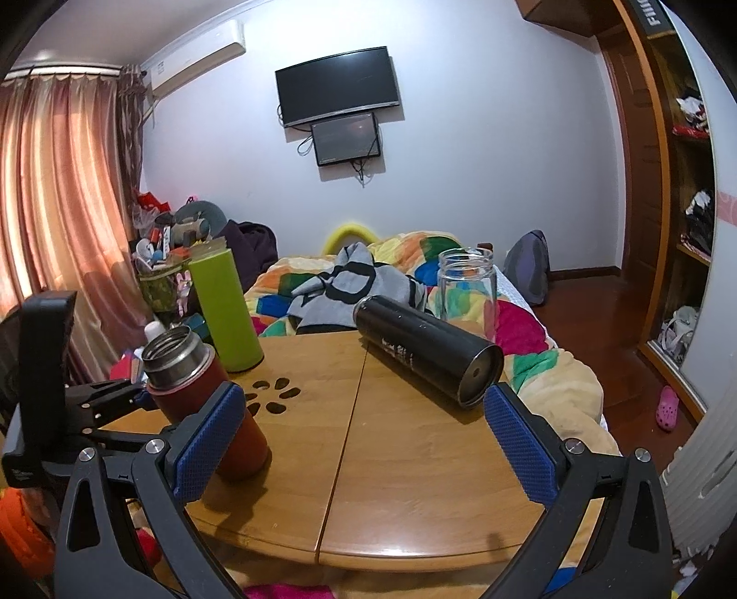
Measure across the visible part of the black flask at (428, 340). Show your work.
Physical size: about 5.8 cm
Endpoints: (409, 369), (443, 320)
Size in pixels = sqrt((443 - 409)^2 + (369 - 320)^2) = 60 px
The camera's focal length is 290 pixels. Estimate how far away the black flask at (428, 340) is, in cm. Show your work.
Depth = focal length * physical size / size in pixels = 290 * 5.8 / 60 = 28.0 cm
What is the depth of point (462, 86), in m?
1.315
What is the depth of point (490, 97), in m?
1.317
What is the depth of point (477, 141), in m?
1.472
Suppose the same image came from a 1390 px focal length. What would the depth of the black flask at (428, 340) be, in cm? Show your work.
Depth = focal length * physical size / size in pixels = 1390 * 5.8 / 60 = 134.4 cm
